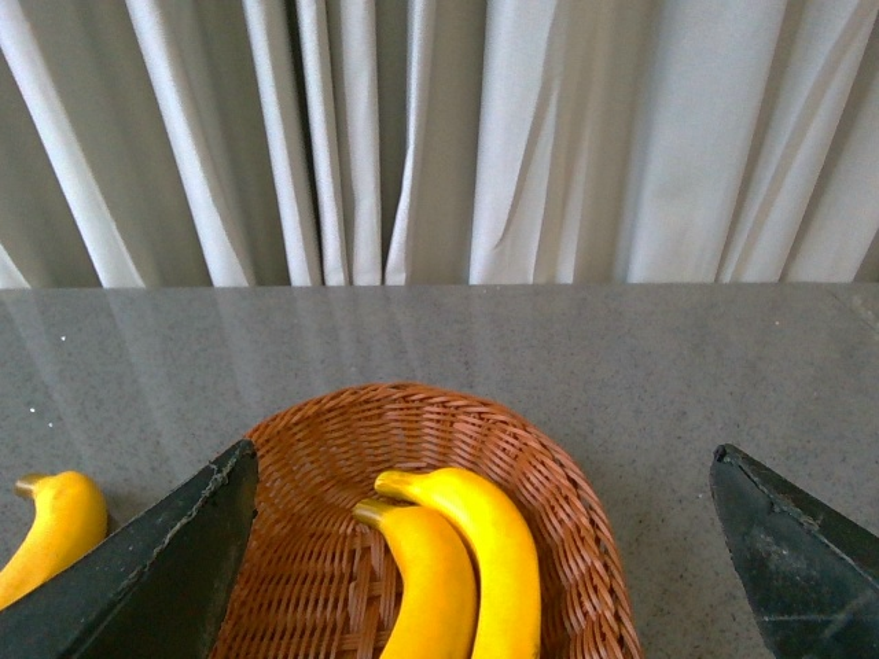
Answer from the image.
[INFO] the basket bananas at pixel <501, 563> horizontal side vs hand: right
[INFO] up-down alignment to the basket bananas at pixel <501, 563>, tool frame: 173 mm down
[INFO] the basket bananas at pixel <501, 563> ahead of fingertips along the tool axis: 109 mm
